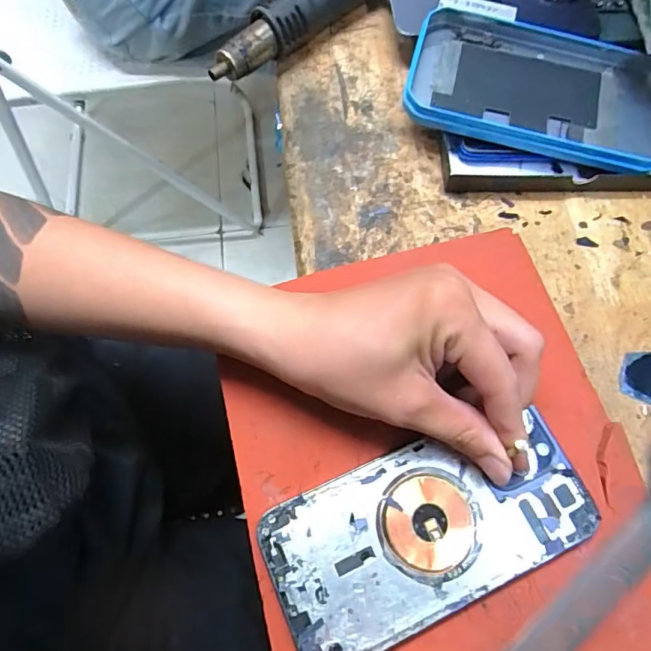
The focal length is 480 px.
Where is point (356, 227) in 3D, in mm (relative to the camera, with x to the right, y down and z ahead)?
(20, -64, 315)

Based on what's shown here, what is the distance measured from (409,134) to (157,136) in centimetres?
116.5

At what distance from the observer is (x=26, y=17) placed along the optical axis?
104.3cm

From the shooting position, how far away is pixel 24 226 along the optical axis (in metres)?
0.27

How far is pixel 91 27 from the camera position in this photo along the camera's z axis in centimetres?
76.5

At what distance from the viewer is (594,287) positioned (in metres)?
0.30

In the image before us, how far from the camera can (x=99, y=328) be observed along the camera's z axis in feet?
0.87

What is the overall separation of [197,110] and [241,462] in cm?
126.2

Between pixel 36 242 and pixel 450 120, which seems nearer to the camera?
pixel 36 242

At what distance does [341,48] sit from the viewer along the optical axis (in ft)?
1.25

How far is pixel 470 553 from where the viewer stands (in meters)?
0.23

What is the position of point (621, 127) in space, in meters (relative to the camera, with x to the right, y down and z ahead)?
(0.204, -0.136, 0.327)

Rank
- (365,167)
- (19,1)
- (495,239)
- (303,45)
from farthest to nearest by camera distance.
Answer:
(19,1) → (303,45) → (365,167) → (495,239)

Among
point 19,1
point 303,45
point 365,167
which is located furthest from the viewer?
point 19,1

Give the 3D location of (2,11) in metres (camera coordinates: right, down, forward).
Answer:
(-0.699, -0.679, 1.065)

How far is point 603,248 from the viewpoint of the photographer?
1.006 ft

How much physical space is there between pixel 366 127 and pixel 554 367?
211mm

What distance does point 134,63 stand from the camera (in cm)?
81.4

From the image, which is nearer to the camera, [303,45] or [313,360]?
[313,360]

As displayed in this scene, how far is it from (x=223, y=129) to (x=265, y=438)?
1203 mm

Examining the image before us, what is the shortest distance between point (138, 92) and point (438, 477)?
1387mm

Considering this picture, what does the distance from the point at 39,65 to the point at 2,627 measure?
4.041ft

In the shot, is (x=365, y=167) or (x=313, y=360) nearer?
(x=313, y=360)
